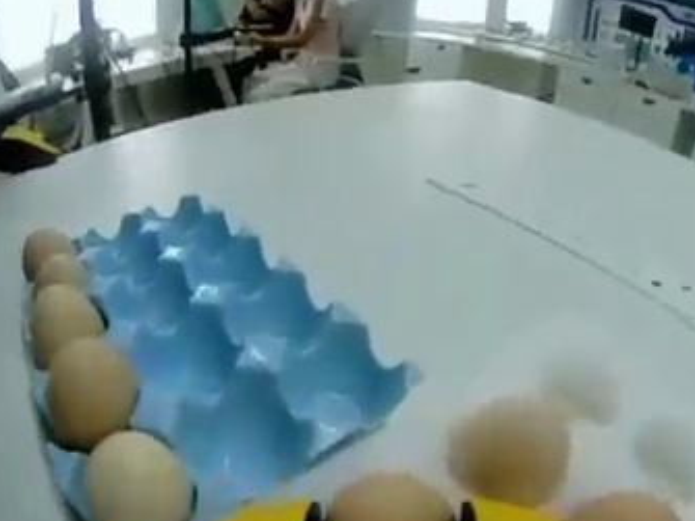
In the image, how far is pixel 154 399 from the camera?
0.148 m

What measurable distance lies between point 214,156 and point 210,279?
0.295 m

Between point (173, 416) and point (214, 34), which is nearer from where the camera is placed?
point (173, 416)

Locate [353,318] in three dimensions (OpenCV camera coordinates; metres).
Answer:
(0.003, 0.026, 0.193)

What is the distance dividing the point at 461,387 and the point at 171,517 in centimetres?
11.6

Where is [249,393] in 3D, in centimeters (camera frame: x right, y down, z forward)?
(-3.9, 5.2, 16.4)

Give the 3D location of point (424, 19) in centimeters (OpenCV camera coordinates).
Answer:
(89.2, -309.8, 489.7)

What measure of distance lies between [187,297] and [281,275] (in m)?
0.051

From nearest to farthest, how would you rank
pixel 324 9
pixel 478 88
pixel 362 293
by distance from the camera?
pixel 362 293, pixel 478 88, pixel 324 9

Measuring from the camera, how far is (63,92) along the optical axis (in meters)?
0.586

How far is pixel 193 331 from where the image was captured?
0.194 m

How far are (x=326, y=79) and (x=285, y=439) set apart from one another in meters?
2.265

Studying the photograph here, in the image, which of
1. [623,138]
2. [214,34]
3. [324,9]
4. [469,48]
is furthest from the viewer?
[469,48]

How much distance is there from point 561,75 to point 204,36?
194.9 cm

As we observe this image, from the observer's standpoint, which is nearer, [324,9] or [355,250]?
[355,250]

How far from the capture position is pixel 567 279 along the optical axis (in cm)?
27.9

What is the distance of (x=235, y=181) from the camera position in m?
0.419

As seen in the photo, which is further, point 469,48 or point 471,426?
point 469,48

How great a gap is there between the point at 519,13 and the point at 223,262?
6804 millimetres

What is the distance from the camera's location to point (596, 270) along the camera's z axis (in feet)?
0.952

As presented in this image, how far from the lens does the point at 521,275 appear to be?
0.282m

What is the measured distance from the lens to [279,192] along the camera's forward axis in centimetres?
39.4

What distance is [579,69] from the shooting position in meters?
2.108
